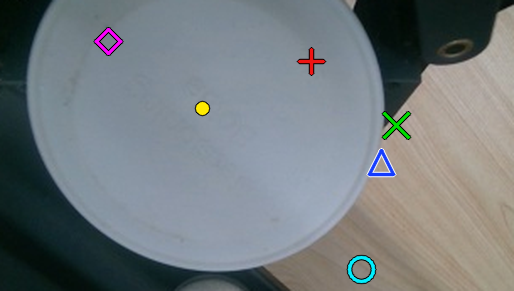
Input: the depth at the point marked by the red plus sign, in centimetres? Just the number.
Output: 6.9
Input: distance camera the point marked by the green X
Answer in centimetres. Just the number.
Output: 23.1
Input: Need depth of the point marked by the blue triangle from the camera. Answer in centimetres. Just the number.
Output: 24.0
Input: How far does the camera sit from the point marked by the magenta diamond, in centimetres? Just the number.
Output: 6.9
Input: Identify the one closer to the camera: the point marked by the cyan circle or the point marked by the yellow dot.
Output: point marked by the yellow dot
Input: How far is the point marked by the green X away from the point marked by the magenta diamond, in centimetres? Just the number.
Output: 20.0
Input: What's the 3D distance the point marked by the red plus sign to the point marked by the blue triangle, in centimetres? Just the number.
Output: 18.8
